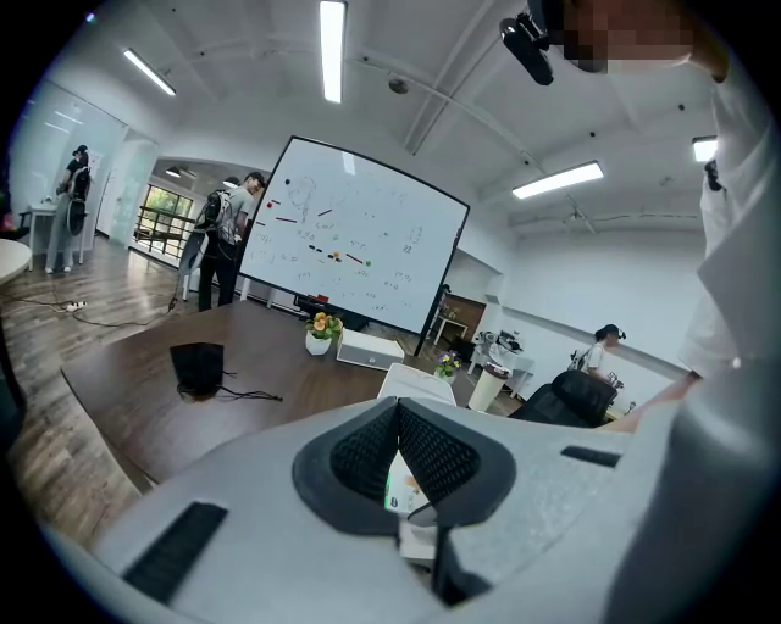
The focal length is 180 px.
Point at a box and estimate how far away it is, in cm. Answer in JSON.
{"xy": [361, 350], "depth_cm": 63.1}
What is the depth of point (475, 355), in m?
3.38
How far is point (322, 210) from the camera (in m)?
0.90
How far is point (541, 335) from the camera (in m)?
2.61
